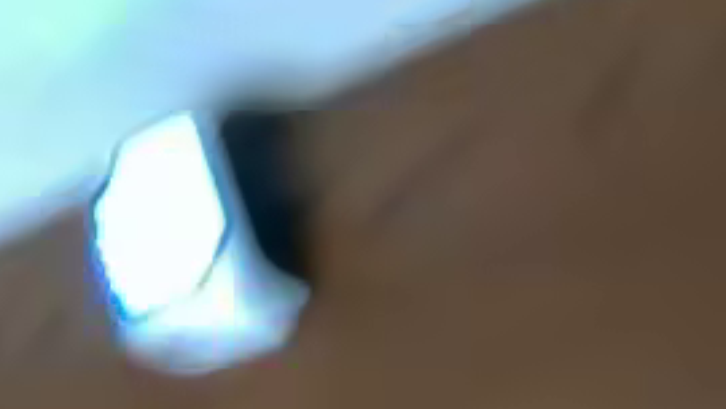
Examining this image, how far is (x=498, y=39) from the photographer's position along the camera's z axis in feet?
1.676

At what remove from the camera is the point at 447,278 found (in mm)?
484

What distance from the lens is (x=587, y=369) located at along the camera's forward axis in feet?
1.386

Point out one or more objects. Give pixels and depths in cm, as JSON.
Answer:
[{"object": "scanner", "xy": [189, 246], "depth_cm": 49.7}]

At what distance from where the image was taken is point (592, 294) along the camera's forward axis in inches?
17.01

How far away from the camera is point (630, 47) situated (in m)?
0.460

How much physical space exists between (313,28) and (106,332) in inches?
10.90

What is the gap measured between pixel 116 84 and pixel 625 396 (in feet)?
1.134

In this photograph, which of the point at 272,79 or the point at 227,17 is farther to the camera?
the point at 272,79

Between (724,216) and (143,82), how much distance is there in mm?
342

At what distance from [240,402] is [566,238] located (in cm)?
23.1

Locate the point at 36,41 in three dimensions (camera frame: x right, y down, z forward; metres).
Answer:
(-0.176, -0.088, 0.501)

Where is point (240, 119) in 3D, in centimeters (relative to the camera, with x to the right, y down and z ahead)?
(-7.8, -5.5, 58.9)

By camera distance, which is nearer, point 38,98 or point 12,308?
point 38,98

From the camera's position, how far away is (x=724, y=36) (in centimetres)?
43.1

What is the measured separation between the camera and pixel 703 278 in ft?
1.316

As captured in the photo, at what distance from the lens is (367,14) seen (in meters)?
0.492

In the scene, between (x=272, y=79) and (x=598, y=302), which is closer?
(x=598, y=302)
